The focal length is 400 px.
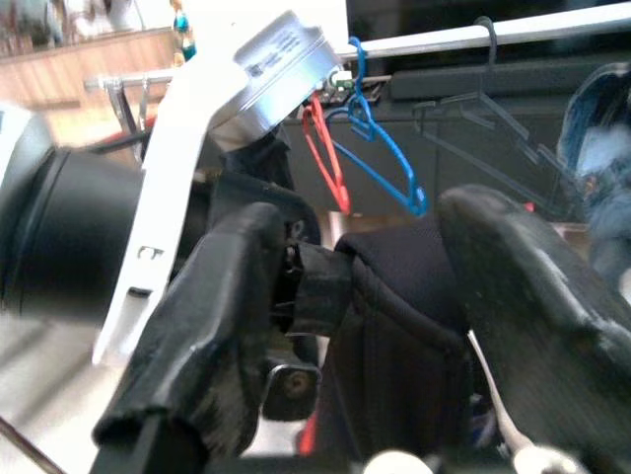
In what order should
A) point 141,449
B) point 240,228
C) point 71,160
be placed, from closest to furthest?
point 141,449 < point 240,228 < point 71,160

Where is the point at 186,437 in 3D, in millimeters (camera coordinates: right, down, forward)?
(-20, 34, 63)

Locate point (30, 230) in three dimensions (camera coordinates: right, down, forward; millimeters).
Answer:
(-70, 1, 98)

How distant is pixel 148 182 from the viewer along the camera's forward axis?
0.100 metres

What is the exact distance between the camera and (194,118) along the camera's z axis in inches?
4.15

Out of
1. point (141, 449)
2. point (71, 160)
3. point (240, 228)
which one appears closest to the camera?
point (141, 449)

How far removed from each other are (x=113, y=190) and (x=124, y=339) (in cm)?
4.0

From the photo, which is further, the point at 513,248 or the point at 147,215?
the point at 147,215

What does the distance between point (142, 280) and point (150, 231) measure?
12 millimetres

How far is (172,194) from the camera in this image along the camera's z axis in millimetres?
100

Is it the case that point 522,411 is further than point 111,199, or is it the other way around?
point 111,199

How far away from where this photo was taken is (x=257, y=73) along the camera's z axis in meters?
0.118

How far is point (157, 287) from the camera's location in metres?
0.095

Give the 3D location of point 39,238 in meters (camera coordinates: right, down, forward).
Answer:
(-0.068, 0.003, 0.099)

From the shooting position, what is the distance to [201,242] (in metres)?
0.075

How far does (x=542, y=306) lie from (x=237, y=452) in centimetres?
5.8

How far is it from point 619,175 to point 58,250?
2.150ft

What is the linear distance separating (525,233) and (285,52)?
8.7 cm

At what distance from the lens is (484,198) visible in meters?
0.080

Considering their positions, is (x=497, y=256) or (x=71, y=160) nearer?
(x=497, y=256)

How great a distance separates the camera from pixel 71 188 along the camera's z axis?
10.4cm

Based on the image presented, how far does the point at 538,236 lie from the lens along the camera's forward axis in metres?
0.067
